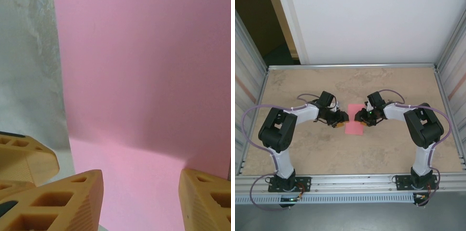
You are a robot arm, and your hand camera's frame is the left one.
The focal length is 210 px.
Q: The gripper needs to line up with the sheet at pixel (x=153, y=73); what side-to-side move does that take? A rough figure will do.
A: 4 mm right.
